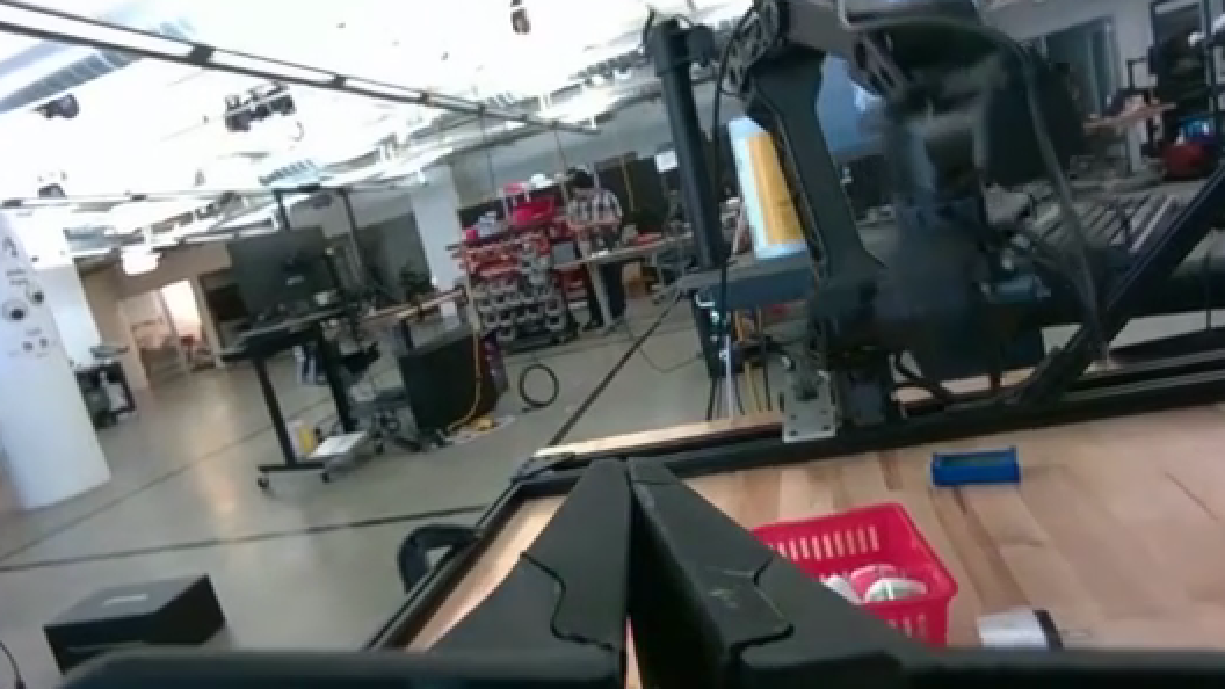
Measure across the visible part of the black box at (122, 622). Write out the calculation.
Actual size ≈ 61.1 cm
Opposite edges: (46, 638), (216, 603)
Size in the image = sqrt((216 - 46)^2 + (638 - 603)^2) = 174 px
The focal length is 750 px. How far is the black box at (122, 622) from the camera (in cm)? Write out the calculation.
Distance = focal length * actual size / size in the image = 750 * 61.1 / 174 = 263.4 cm
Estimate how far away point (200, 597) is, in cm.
271.8
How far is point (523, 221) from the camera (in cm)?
541.3
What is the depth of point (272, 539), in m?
3.492
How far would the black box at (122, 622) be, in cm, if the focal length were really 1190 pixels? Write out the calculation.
Distance = focal length * actual size / size in the image = 1190 * 61.1 / 174 = 417.9 cm
